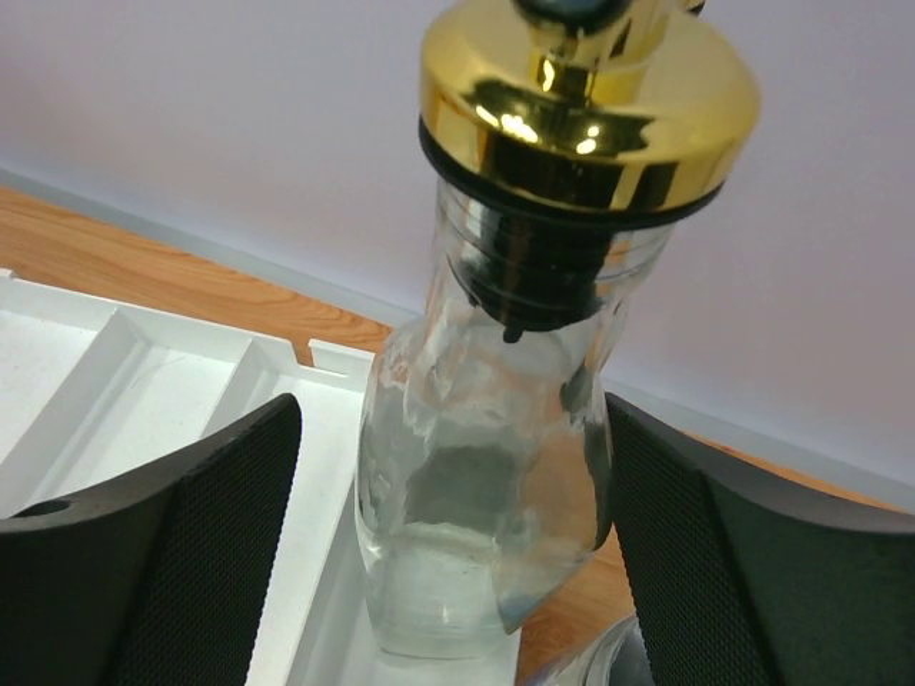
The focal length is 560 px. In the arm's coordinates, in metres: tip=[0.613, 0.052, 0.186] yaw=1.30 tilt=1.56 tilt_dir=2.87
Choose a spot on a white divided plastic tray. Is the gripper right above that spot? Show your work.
White divided plastic tray: at (112, 385)
Going straight down, the gripper lands at: (414, 587)
Gap right in the picture ≈ -0.177 m
Gap up in the picture ≈ 0.099 m
Picture right, in the arm's axes = (cos(yaw), sin(yaw)) = (cos(1.30), sin(1.30)) = (0.267, 0.964)
Picture up, in the arm's axes = (-sin(yaw), cos(yaw)) = (-0.964, 0.267)
Move = gap right × picture right + gap up × picture up = -0.177 × (0.267, 0.964) + 0.099 × (-0.964, 0.267) = (-0.143, -0.144) m
Target = tip + move = (0.613, 0.052) + (-0.143, -0.144) = (0.470, -0.092) m
Distance to move = √((-0.143)² + (-0.144)²) = 0.203 m
Lined up (within 0.02 m)? 0.203 ≥ 0.02, so no
